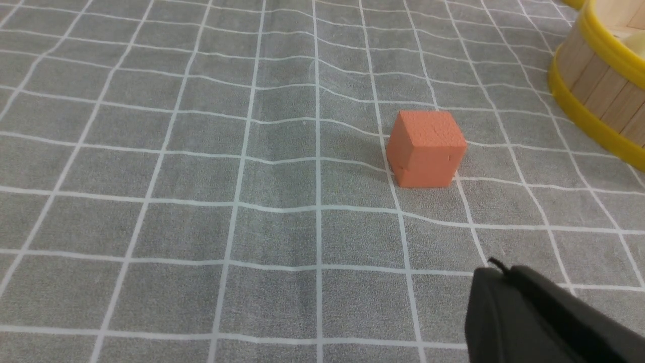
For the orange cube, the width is 2 in.
